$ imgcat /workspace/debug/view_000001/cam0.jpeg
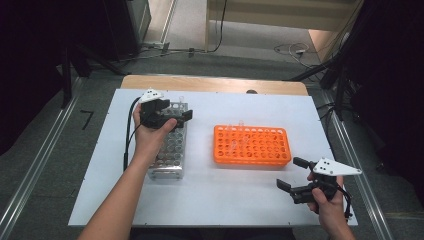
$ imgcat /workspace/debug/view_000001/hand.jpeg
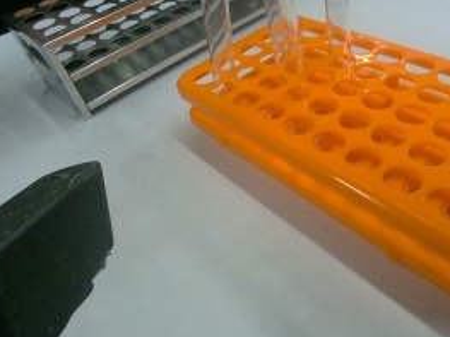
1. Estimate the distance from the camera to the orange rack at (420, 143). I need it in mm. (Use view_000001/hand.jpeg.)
181
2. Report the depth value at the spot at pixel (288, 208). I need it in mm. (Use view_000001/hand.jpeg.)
232
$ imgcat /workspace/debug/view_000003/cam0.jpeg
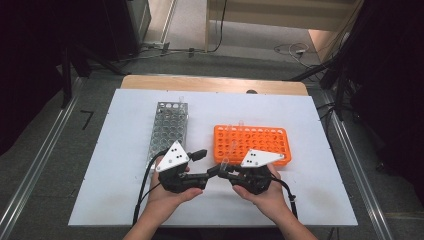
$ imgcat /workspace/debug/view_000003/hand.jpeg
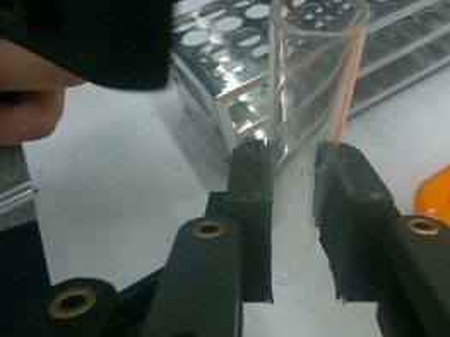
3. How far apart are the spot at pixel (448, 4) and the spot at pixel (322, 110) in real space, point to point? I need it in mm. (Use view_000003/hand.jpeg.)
248
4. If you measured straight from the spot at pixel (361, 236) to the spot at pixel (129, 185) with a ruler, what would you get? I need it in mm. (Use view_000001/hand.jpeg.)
168
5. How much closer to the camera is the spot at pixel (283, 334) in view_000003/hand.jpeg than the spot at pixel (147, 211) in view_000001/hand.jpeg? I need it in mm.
75
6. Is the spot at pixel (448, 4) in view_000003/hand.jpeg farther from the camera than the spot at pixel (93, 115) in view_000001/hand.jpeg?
No.
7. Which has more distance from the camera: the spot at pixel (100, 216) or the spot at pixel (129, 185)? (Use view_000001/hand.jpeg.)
spot at pixel (129, 185)
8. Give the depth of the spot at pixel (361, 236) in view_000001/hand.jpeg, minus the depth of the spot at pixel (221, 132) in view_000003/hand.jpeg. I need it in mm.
-36
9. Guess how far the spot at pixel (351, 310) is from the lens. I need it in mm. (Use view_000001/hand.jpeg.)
178
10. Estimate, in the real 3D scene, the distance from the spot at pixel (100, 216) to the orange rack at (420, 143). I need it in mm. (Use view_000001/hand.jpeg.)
161
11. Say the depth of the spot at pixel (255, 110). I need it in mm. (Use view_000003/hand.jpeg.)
229
